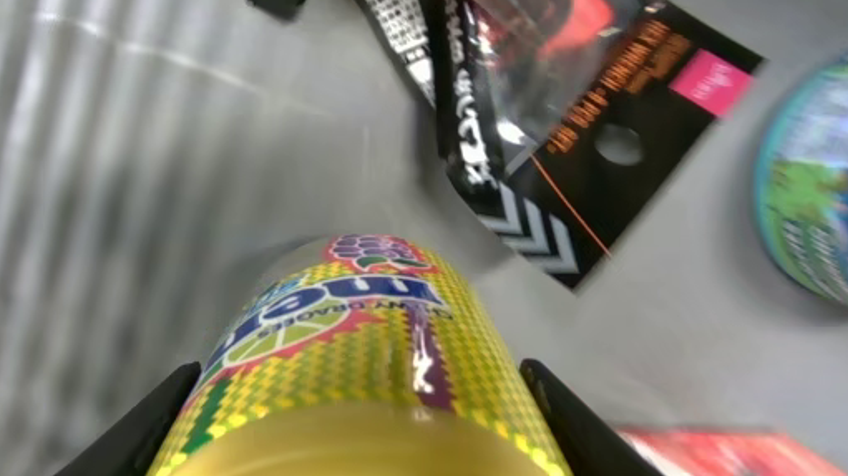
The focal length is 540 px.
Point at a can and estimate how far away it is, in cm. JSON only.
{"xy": [820, 178], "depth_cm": 12.7}
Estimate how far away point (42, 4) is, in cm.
12.8
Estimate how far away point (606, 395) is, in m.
0.16
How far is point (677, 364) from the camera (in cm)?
15.7
